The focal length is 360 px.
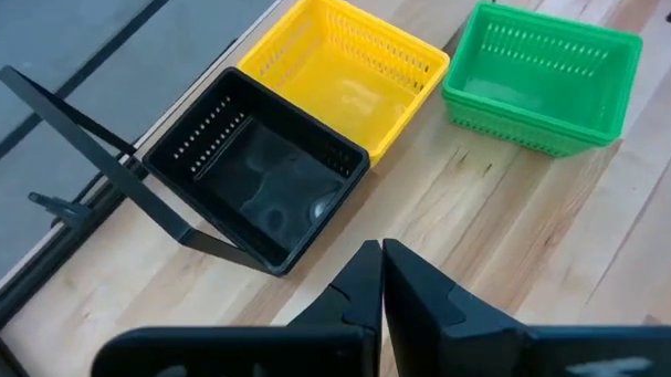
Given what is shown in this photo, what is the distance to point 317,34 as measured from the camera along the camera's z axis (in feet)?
1.27

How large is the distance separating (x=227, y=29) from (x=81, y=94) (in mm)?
716

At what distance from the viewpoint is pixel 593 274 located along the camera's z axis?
1.052 ft

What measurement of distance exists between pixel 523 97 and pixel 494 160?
0.09 m

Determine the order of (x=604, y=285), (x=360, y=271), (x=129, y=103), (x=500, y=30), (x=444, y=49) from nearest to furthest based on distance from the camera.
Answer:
(x=360, y=271), (x=604, y=285), (x=500, y=30), (x=444, y=49), (x=129, y=103)

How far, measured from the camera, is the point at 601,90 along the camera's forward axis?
0.35 meters

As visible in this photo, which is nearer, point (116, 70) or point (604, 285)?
point (604, 285)

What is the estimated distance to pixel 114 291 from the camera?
1.252 ft

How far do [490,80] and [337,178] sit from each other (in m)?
0.21

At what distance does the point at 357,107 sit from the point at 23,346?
0.43m

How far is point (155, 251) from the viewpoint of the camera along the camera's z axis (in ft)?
1.28

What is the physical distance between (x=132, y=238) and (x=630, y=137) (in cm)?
54.4

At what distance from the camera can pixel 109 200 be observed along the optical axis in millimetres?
406

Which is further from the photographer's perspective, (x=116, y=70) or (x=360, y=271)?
(x=116, y=70)

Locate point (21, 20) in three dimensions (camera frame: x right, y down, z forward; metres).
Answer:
(-1.589, -0.850, 1.861)

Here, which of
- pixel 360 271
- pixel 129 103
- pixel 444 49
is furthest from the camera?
pixel 129 103

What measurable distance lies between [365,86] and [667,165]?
0.32m

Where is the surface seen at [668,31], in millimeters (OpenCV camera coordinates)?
(378, -178, 395)

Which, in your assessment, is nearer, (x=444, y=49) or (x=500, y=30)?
(x=500, y=30)

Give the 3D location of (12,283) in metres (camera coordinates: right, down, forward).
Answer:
(-0.342, 0.101, 0.385)

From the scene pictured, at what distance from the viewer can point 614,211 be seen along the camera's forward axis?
337 millimetres

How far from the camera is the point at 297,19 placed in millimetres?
351

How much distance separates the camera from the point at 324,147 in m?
0.32
